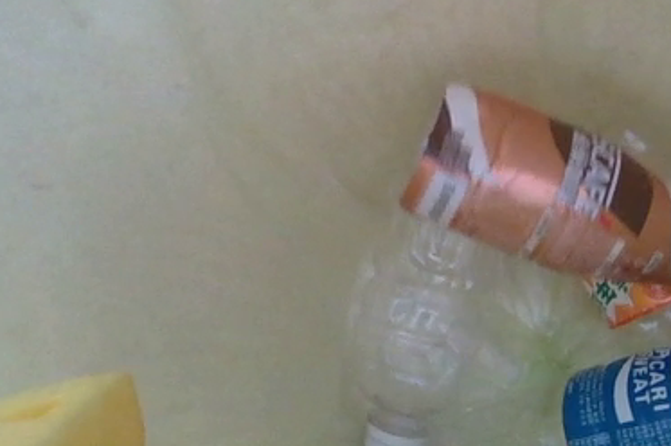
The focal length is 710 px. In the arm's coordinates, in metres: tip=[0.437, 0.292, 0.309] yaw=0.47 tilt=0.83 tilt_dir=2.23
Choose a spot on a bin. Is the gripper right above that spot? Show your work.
Bin: at (157, 67)
Going straight down, the gripper lands at: (519, 400)
Offset right in the picture ~ -0.084 m
Offset up in the picture ~ 0.090 m
Picture right, in the arm's axes = (cos(yaw), sin(yaw)) = (cos(0.47), sin(0.47)) = (0.892, 0.453)
Picture up, in the arm's axes = (-sin(yaw), cos(yaw)) = (-0.453, 0.892)
Move = offset right * picture right + offset up * picture up = -0.084 * (0.892, 0.453) + 0.090 * (-0.453, 0.892) = (-0.116, 0.042) m
Goal = tip + move = (0.437, 0.292) + (-0.116, 0.042) = (0.321, 0.334) m
Distance to move = sqrt((-0.116)**2 + 0.042**2) = 0.123 m
Lined up (within 0.02 m)? 0.123 >= 0.02, so no
